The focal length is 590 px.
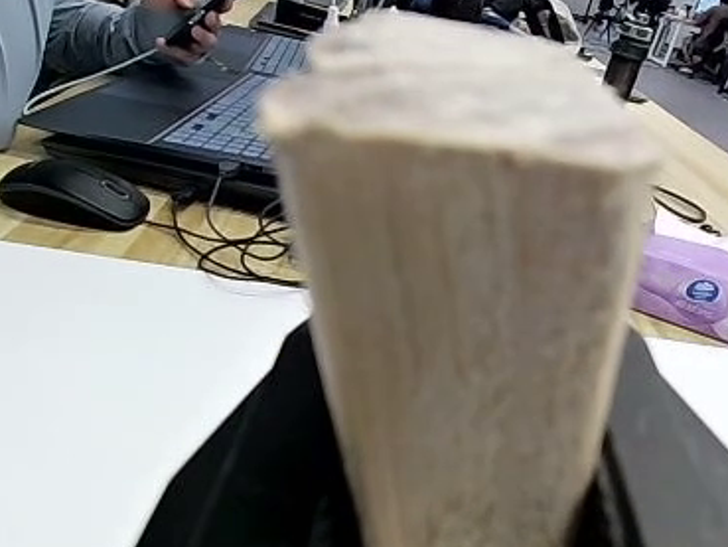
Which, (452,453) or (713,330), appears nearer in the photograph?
(452,453)

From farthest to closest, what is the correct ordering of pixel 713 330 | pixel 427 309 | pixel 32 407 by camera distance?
pixel 713 330 → pixel 32 407 → pixel 427 309

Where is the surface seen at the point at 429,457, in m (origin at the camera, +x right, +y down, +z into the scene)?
(0.006, 0.018, 0.057)

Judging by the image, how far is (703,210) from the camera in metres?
0.880

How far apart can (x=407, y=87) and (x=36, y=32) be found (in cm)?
67.9

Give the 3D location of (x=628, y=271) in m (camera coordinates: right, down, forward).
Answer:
(0.022, 0.000, 0.047)

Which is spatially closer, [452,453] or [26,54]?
[452,453]

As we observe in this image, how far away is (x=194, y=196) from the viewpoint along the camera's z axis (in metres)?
0.606

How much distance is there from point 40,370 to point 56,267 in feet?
0.369

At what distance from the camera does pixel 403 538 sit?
6.2 cm

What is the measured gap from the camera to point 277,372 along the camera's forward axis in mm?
73

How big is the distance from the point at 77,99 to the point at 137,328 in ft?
1.285

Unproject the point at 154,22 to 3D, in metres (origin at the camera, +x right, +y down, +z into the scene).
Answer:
(-0.267, -0.328, 0.859)

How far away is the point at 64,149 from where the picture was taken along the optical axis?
0.628m

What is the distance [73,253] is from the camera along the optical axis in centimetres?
49.4

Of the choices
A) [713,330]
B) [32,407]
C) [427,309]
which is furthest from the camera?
[713,330]

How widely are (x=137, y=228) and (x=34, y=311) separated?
0.448 feet

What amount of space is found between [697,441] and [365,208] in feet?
0.136

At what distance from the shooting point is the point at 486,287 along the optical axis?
49 mm

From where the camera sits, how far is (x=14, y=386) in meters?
0.373

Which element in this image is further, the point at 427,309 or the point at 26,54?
the point at 26,54

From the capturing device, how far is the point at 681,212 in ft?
2.794

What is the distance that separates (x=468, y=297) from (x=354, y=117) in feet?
0.056
